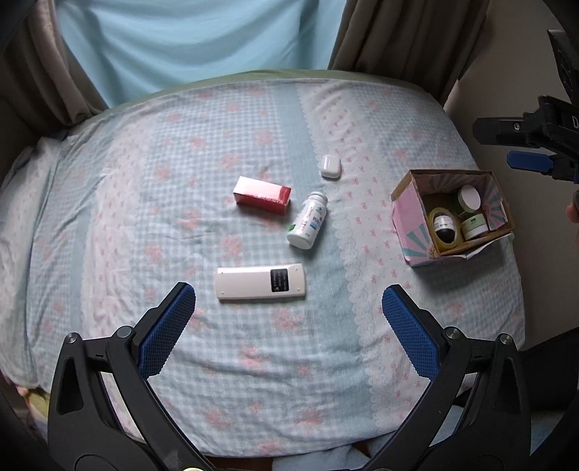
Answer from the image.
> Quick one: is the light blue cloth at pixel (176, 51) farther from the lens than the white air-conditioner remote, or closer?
farther
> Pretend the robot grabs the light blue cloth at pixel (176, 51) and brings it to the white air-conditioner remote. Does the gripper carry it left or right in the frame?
right
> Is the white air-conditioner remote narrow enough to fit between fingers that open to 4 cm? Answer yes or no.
no
